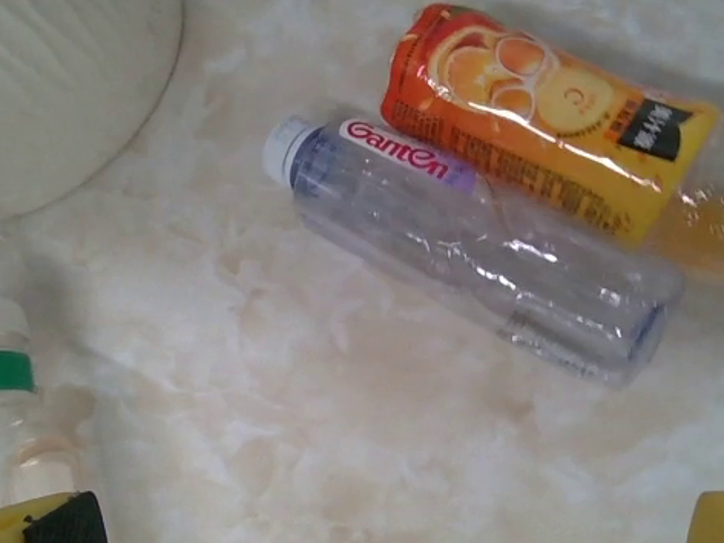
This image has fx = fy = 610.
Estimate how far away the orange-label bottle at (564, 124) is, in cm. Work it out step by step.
Physical size ≈ 12.0 cm
Endpoints: (399, 46), (681, 179)
Size in pixels = √((681 − 399)² + (179 − 46)²) = 312 px
Depth = focal length × physical size / size in pixels = 610 × 12.0 / 312 = 23.5 cm
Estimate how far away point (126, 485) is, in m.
0.28
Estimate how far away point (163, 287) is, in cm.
30.2
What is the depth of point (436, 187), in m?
0.23
